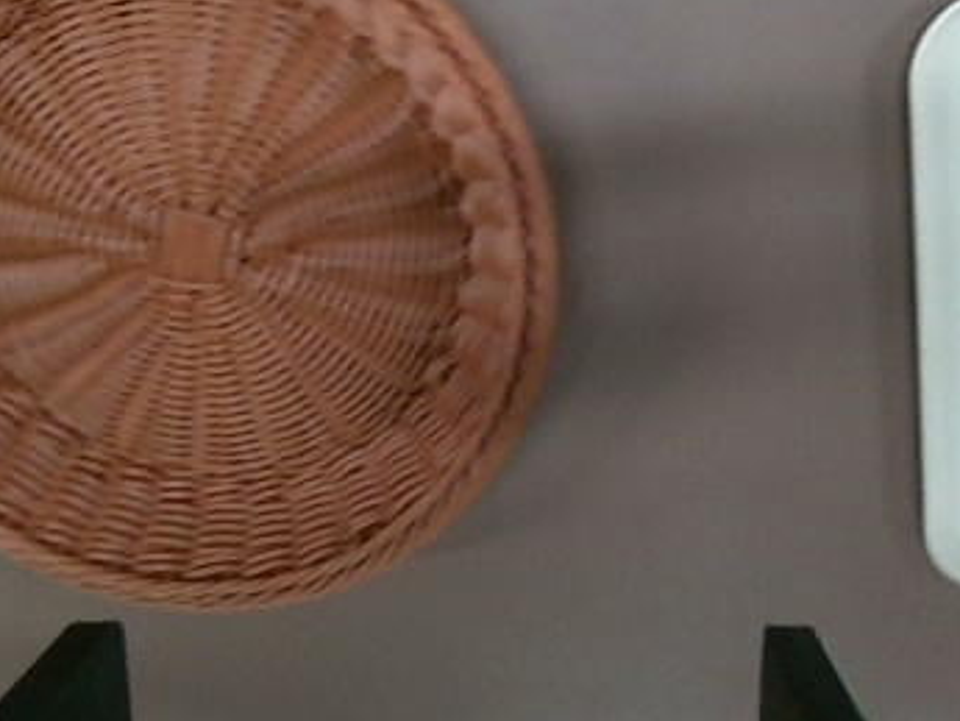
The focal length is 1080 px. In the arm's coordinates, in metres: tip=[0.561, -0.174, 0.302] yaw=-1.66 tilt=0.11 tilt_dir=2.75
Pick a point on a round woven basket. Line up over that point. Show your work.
Round woven basket: at (176, 240)
Where the gripper would land: (516, 263)
Offset right in the image ~ -0.141 m
Offset up in the image ~ -0.001 m
Image right, in the arm's axes = (cos(yaw), sin(yaw)) = (cos(-1.66), sin(-1.66)) = (-0.089, -0.996)
Image up, in the arm's axes = (-sin(yaw), cos(yaw)) = (0.996, -0.089)
Move = offset right * image right + offset up * image up = -0.141 * (-0.089, -0.996) + (-0.001) * (0.996, -0.089) = (0.012, 0.141) m
Goal = tip + move = (0.561, -0.174) + (0.012, 0.141) = (0.573, -0.033) m
Distance to move = sqrt(0.012**2 + 0.141**2) = 0.142 m
Lined up before the move (within 0.02 m)? 0.142 >= 0.02, so no
